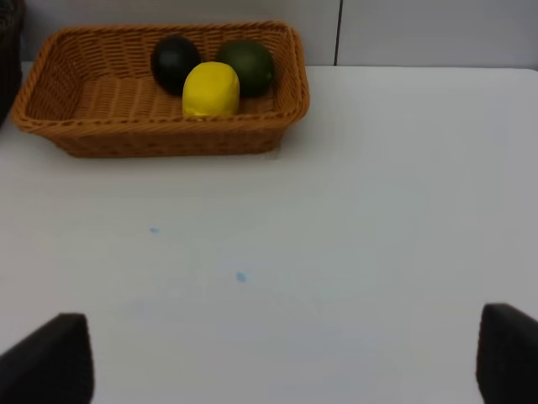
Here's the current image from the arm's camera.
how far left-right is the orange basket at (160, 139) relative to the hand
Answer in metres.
0.111 to the left
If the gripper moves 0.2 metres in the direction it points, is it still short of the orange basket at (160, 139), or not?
yep
